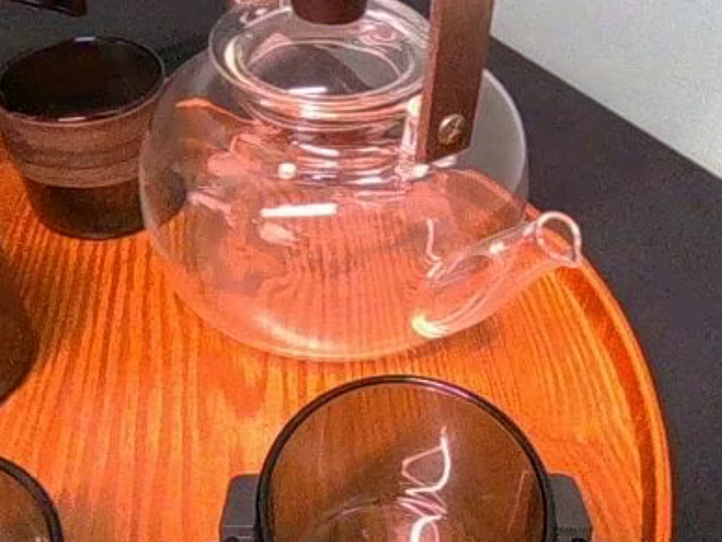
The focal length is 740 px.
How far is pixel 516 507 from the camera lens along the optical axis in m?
0.179

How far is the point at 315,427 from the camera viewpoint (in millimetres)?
181

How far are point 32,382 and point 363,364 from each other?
0.116 m

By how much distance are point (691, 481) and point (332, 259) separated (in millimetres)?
137

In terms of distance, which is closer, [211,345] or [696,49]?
[211,345]

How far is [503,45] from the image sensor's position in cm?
46.3

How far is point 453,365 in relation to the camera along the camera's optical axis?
10.49 inches

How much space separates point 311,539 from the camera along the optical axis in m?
0.195

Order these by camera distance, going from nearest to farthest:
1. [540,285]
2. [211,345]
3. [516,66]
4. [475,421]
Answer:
[475,421]
[211,345]
[540,285]
[516,66]

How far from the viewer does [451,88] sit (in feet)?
0.650

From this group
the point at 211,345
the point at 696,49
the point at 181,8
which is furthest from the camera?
the point at 181,8

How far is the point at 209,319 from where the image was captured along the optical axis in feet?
0.862

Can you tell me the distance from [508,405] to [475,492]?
2.67 inches

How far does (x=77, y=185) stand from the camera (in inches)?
11.40

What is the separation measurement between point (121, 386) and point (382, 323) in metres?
0.095

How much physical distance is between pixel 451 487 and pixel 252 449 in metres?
0.074

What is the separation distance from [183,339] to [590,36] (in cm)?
28.9

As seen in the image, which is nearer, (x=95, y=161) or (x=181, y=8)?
(x=95, y=161)

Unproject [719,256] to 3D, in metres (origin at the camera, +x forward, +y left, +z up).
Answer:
(0.316, -0.157, 0.006)

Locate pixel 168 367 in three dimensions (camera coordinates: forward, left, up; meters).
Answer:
(0.263, 0.069, -0.035)

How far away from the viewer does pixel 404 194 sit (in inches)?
8.81

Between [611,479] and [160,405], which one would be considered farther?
[160,405]

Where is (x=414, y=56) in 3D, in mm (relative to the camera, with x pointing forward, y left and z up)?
(236, -17, 69)
